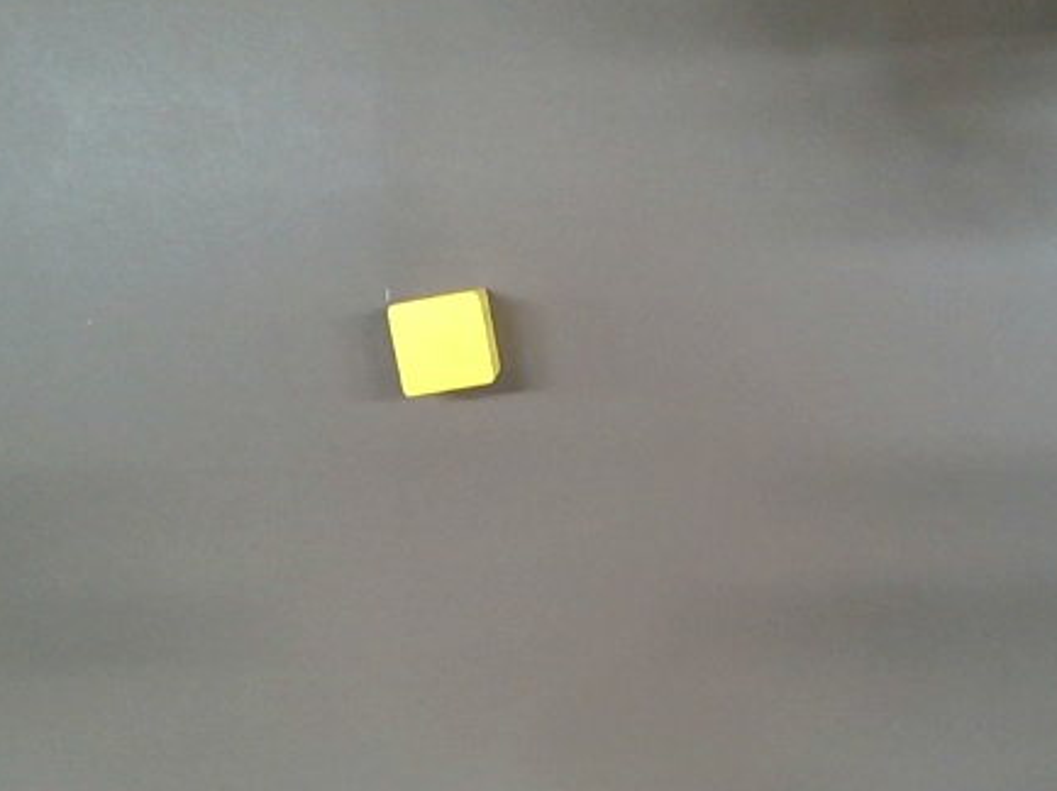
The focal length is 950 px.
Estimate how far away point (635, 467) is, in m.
0.557
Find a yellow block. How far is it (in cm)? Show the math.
Position in the image: (443, 335)
Opposite edges: (395, 351), (494, 335)
Span in the image = sqrt((494 - 395)^2 + (351 - 335)^2) = 100 px
True span: about 5.2 cm
Depth = focal length * true span / span in the image = 950 * 5.2 / 100 = 49.4 cm
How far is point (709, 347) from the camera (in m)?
0.540
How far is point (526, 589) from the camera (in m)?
0.575
